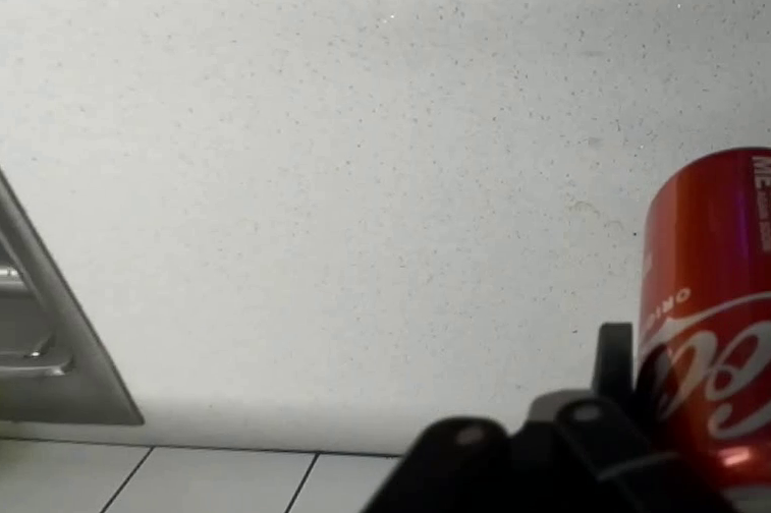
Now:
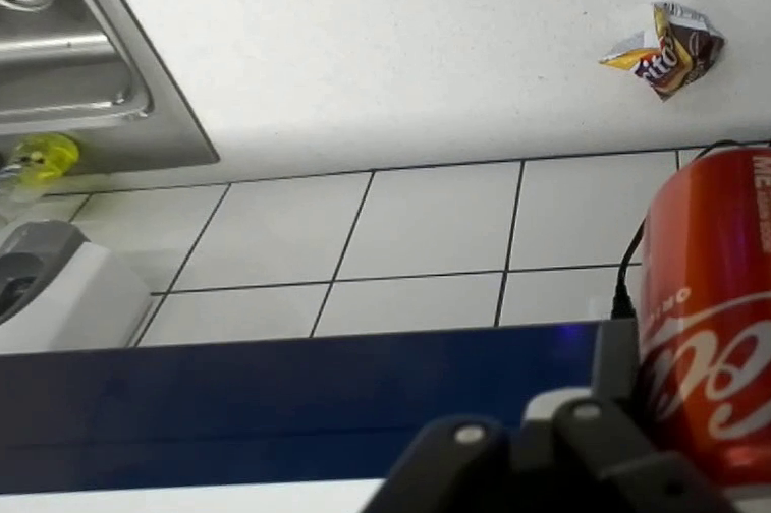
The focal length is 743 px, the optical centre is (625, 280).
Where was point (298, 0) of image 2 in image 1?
[250, 284]
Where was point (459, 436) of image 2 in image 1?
on the gripper
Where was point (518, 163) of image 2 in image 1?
hidden
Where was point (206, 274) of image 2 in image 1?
out of view
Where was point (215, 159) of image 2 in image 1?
[138, 422]
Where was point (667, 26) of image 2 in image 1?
hidden
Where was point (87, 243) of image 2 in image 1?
out of view
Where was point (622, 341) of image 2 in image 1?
on the gripper
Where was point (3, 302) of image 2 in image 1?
out of view
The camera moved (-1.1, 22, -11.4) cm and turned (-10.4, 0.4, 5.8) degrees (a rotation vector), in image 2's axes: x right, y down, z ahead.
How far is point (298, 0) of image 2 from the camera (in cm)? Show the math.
In image 1: (250, 284)
Lens distortion: small
Without the rotation = (250, 284) rotated by (10.4, -0.4, -5.8) degrees = (235, 187)
Disparity in y = 187 - 0 = 187 px
Pixels from centre = 187 - 280 = -93 px
Depth = (focal length * move down - pixels from centre * move ahead) / disparity = (743 * 22 - (-93) * (-11.4)) / 187 = (16346 - 1060.2) / 187 = 15285.8 / 187 = 81.7 cm
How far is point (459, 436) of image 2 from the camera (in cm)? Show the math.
In image 1: it moves with the camera, so can't triangulate
Depth by eye ≈ 11.5 cm
